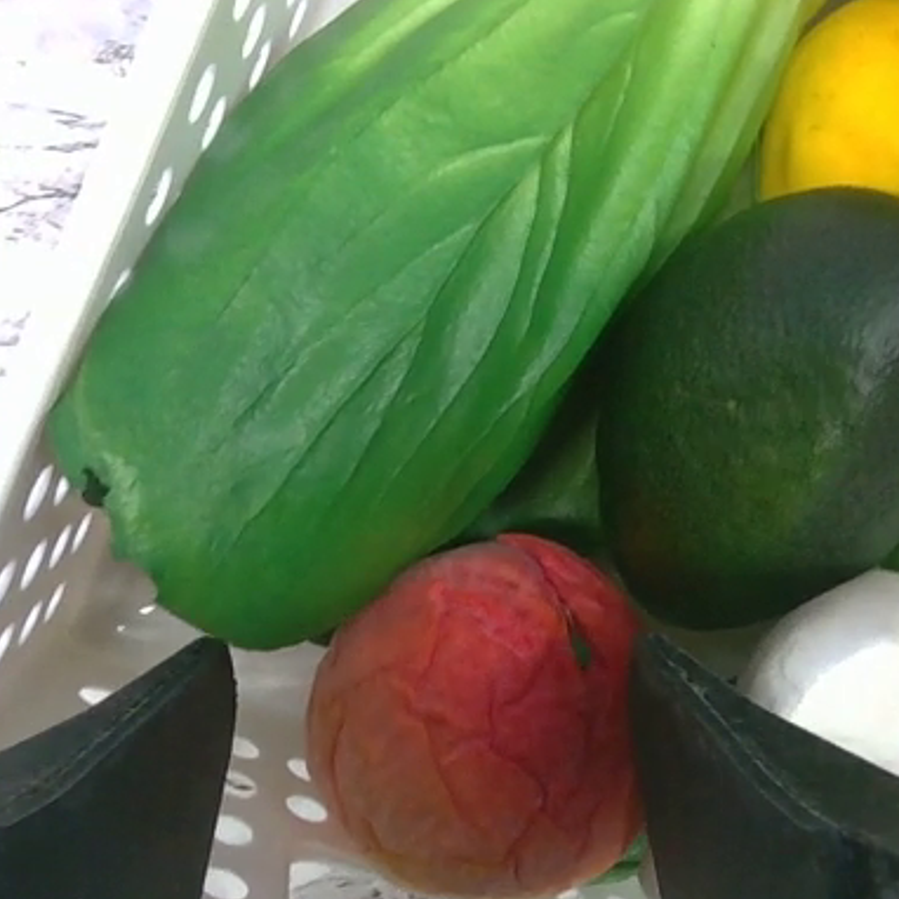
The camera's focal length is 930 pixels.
Before I do anything, I need to know how wide the food seen at x=467, y=711 is. -> About 5 centimetres
How far does the camera sit from the food seen at x=467, y=711? -> About 13 centimetres
